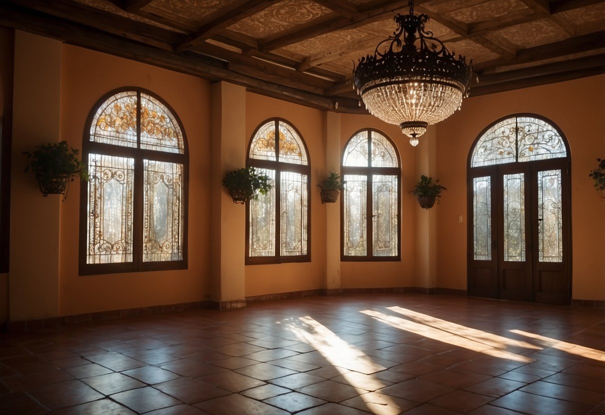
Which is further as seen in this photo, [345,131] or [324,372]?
[345,131]

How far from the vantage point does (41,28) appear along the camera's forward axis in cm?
575

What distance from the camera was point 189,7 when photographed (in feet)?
19.1

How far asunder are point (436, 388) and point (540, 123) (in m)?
5.78

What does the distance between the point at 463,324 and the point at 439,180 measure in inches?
141

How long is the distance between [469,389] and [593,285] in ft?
15.9

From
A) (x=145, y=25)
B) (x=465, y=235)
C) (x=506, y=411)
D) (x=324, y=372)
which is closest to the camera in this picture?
(x=506, y=411)

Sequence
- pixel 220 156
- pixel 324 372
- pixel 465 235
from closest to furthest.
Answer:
pixel 324 372, pixel 220 156, pixel 465 235

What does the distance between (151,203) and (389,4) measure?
3.87m

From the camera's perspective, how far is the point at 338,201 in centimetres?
927

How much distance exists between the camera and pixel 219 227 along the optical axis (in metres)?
7.46

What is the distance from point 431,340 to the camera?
532 cm

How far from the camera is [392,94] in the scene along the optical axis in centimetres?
462

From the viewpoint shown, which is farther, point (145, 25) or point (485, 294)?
point (485, 294)

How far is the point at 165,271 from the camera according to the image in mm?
7070

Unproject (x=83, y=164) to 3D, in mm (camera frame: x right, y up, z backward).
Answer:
(-2477, 482, -5945)

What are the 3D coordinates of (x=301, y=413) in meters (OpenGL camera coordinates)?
(-0.01, -1.23, -3.14)

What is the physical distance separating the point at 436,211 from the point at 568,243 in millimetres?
2243

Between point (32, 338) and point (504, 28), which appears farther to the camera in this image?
point (504, 28)

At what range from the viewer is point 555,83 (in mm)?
7910

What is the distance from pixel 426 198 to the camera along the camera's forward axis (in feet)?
29.6

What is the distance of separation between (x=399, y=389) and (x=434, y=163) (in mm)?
6239

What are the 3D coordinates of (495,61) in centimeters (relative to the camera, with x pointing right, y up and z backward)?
(284, 215, -775)
